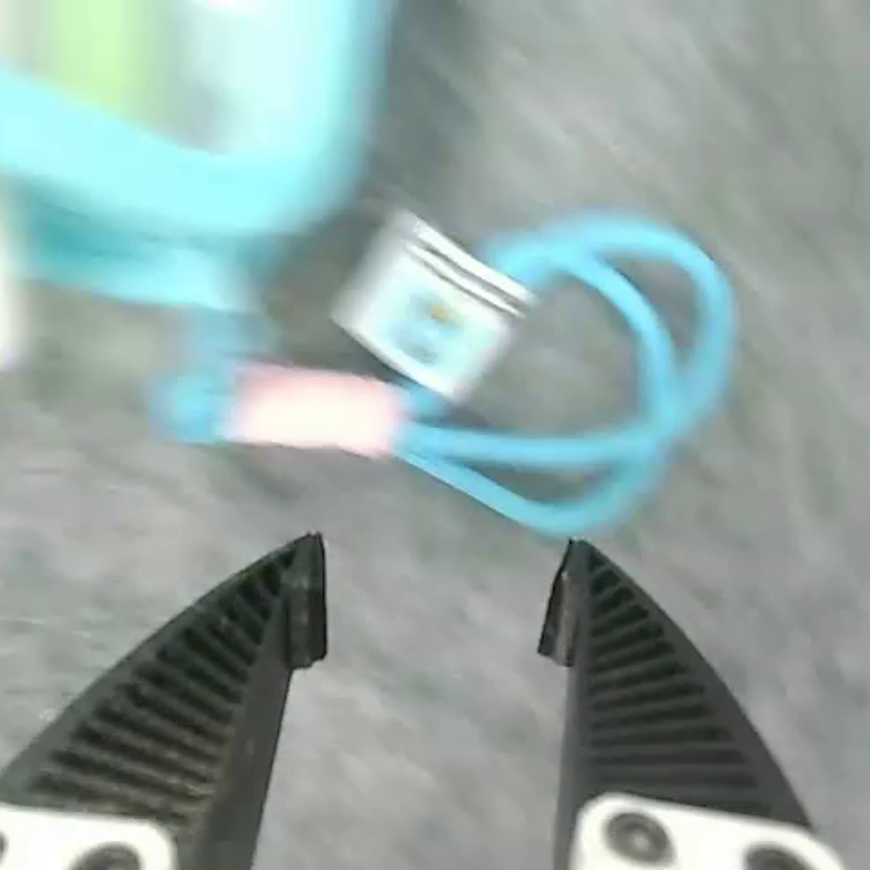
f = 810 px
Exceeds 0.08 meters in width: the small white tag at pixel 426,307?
No
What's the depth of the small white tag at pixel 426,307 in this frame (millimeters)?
Roughly 180 millimeters
